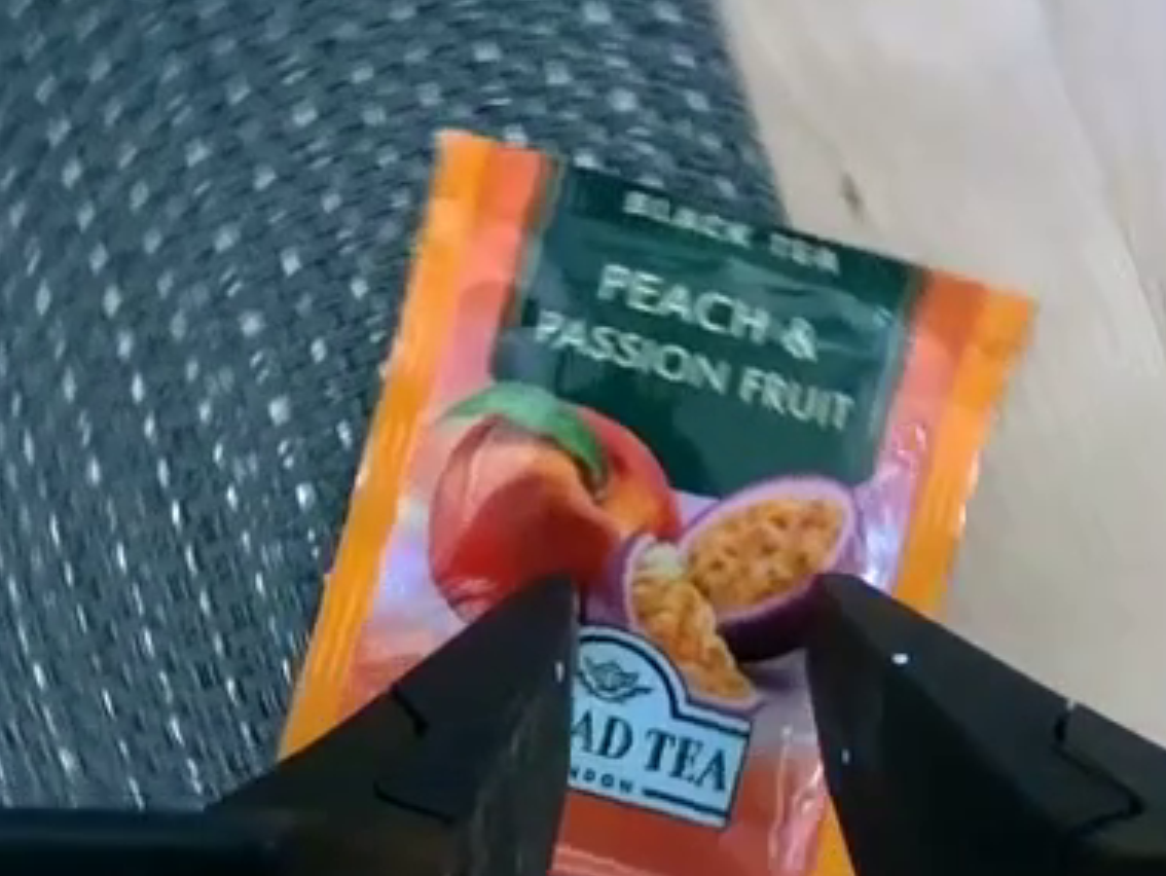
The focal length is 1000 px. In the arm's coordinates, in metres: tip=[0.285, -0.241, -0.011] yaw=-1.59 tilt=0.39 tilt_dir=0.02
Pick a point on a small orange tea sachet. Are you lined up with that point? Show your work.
Small orange tea sachet: pixel (698, 387)
Spot straight below the gripper: (671, 624)
Error right in the image ≈ 0.003 m
Error up in the image ≈ 0.026 m
Image right, in the arm's axes = (cos(yaw), sin(yaw)) = (cos(-1.59), sin(-1.59)) = (-0.019, -1.000)
Image up, in the arm's axes = (-sin(yaw), cos(yaw)) = (1.000, -0.019)
Move = error right × image right + error up × image up = 0.003 × (-0.019, -1.000) + 0.026 × (1.000, -0.019) = (0.026, -0.003) m
Goal = tip + move = (0.285, -0.241) + (0.026, -0.003) = (0.311, -0.244) m
Length of the move = √(0.026² + (-0.003)²) = 0.026 m
Lined up (within 0.02 m)? 0.026 ≥ 0.02, so no
